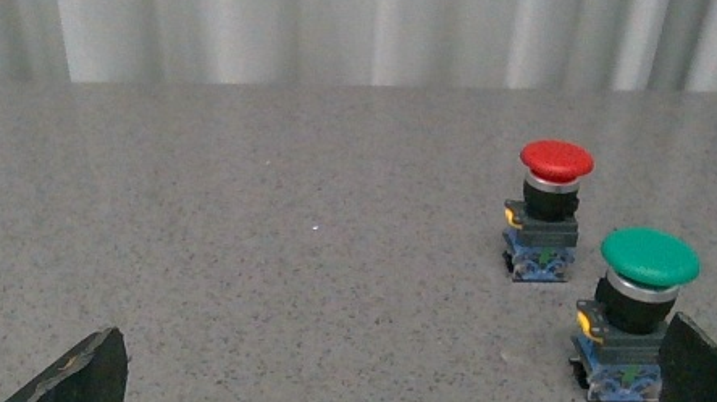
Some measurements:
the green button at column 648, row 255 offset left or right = right: 12.7 centimetres
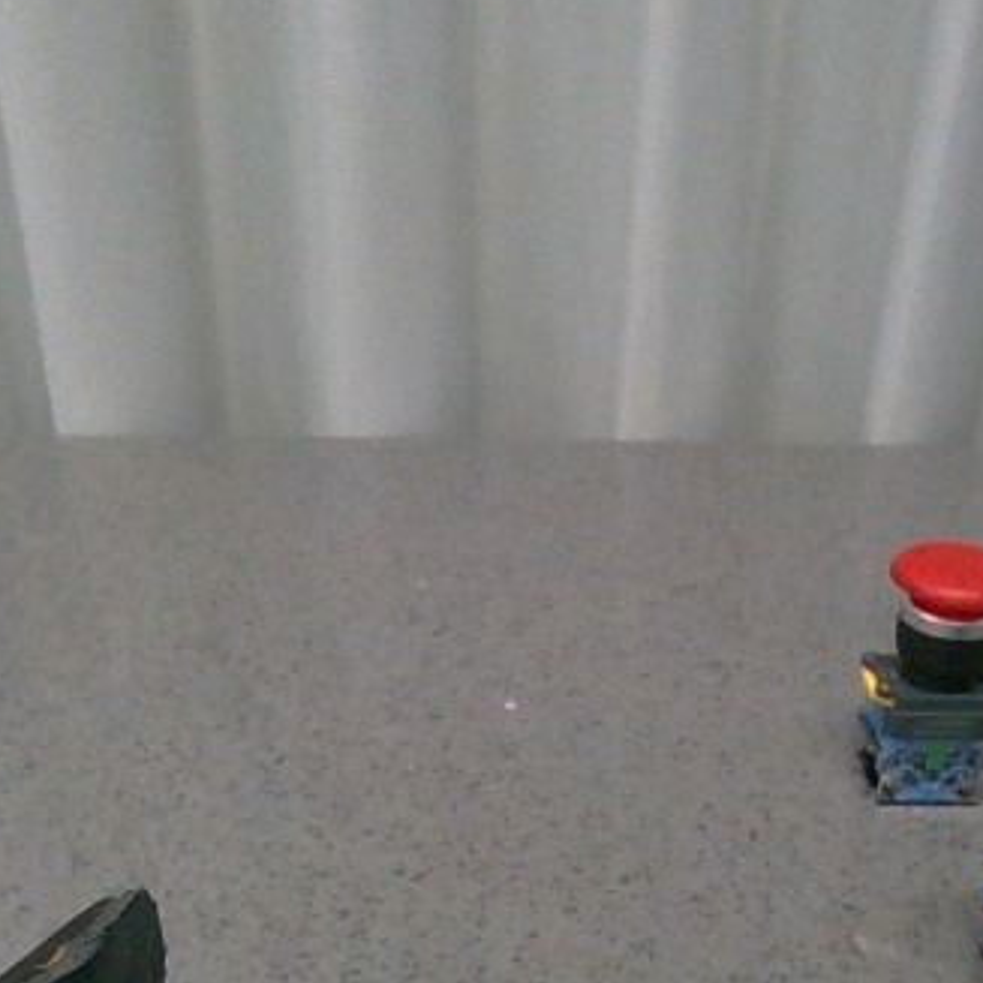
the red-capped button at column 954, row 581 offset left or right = right: 11.3 centimetres
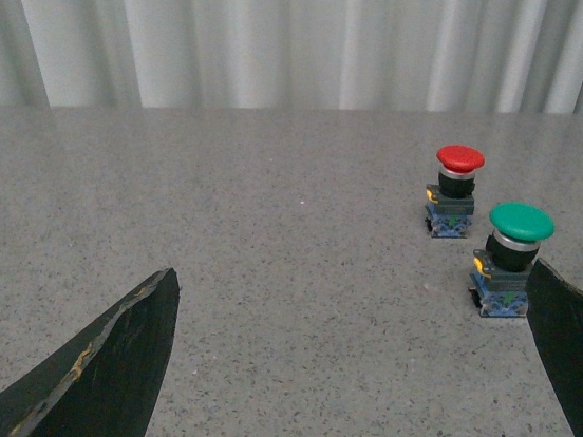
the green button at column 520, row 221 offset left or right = right: 12.6 centimetres
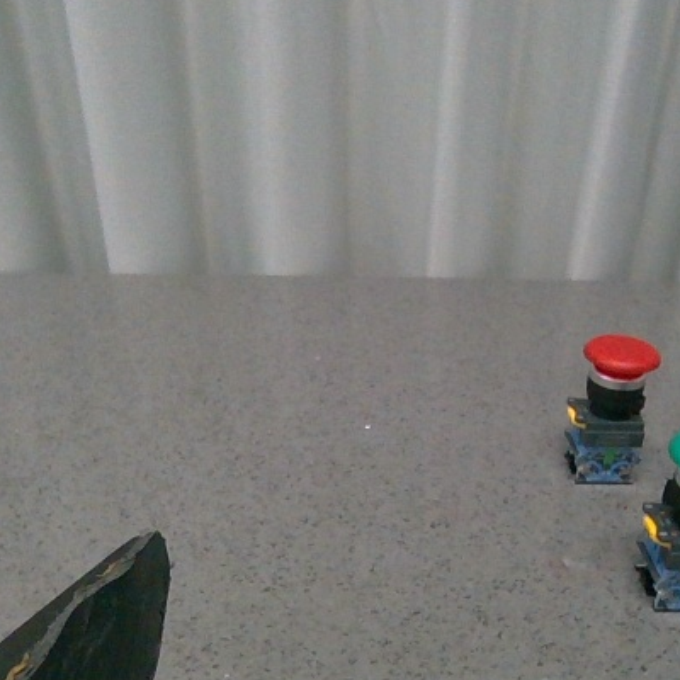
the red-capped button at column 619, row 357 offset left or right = right: 11.4 centimetres
